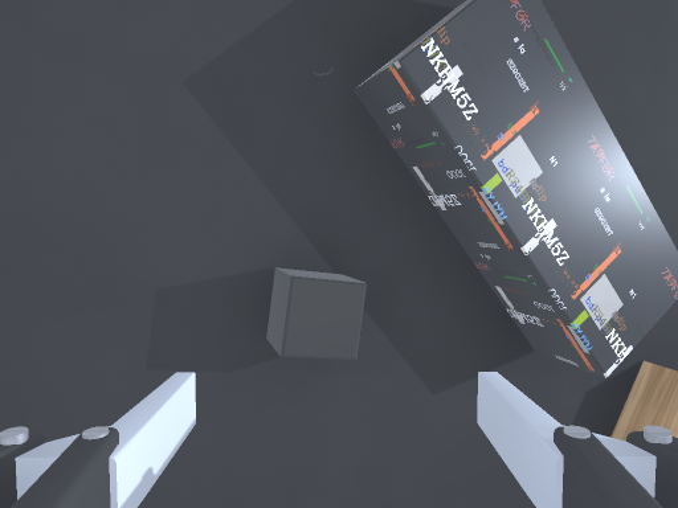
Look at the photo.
Does the ray from the fingers go within 5 cm of pixel [176, 295]? Answer yes or no.

no

Which way to the box at [530, 179] from the tool tip, left or right?

right

Compute the distance between the fingertips and the cube at [315, 315].

~5.3 cm

Camera view: pixel [168, 230] left or right of the gripper?

left

Please report the left/right offset of pixel [53, 213] from the gripper.

left: 10.5 cm

